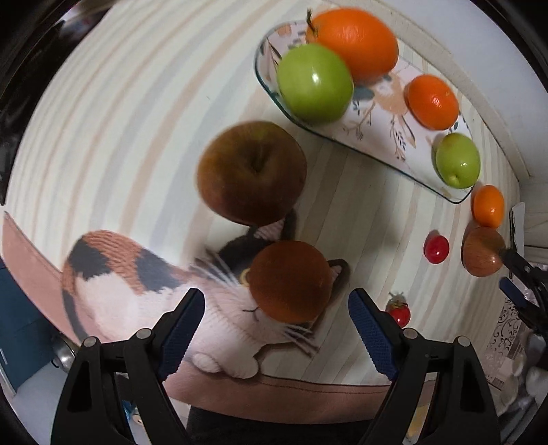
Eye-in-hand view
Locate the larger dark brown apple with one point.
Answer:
(252,171)
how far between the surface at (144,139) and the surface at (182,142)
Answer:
3.9 cm
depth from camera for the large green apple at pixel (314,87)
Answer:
10.6 cm
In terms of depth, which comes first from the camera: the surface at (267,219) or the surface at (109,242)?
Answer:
the surface at (267,219)
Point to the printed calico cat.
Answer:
(144,284)
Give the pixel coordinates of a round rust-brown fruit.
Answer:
(291,279)
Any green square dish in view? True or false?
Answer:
false
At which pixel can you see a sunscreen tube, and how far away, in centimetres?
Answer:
I can't answer that: there isn't a sunscreen tube in the photo.
